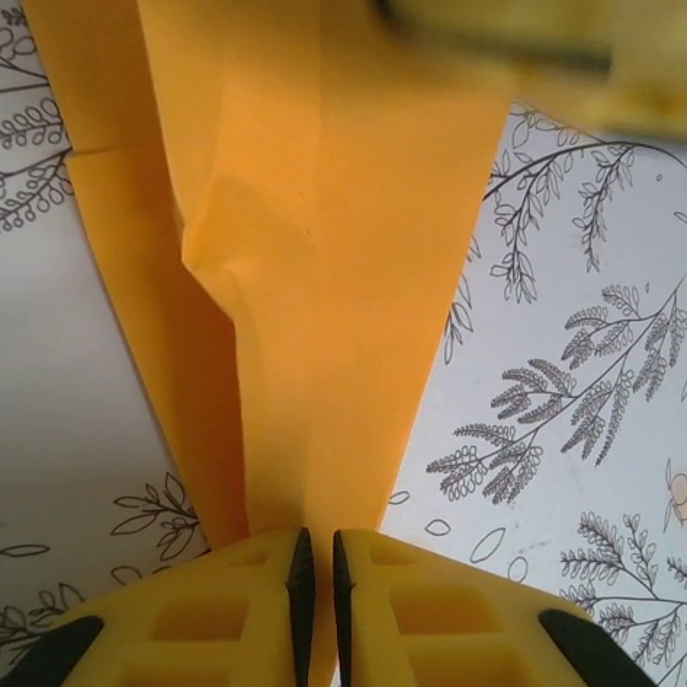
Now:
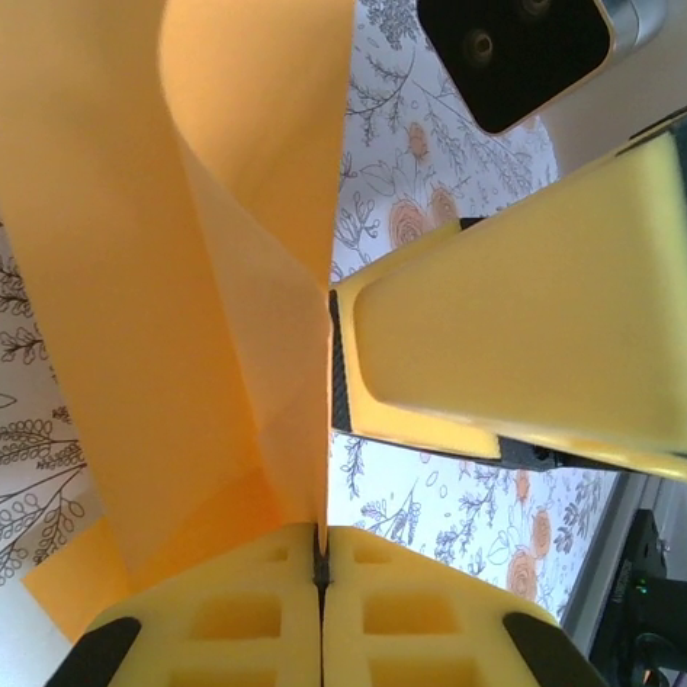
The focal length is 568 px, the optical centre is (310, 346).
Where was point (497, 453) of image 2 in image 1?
out of view
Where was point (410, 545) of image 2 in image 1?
[672, 368]
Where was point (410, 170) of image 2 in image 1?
out of view
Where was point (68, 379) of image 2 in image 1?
out of view
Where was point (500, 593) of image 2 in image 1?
on the gripper
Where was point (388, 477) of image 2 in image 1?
[642, 259]
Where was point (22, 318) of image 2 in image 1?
out of view
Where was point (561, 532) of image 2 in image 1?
out of view
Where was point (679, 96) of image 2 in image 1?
out of view
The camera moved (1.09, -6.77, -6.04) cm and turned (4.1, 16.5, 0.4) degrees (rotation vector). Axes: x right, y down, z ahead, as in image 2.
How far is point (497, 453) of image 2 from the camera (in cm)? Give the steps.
Same point in image 1: out of view, so can't triangulate
Estimated depth ≈ 13.3 cm
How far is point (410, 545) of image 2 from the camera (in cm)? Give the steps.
Same point in image 1: (672, 368)
Lens distortion: small
Without the rotation = (672, 368) rotated by (-4.1, -16.5, -0.4) degrees = (474, 402)
Disparity in y = 402 - 545 = -143 px
Pixels from centre = 402 - 346 = 56 px
Depth = (focal length × move down - pixels from centre × move ahead) / disparity = (568 × (-6.77) - 56 × (-6.04)) / (-143) = (-3845.36 - (-338.24)) / (-143) = -3507.12 / (-143) = 24.5 cm
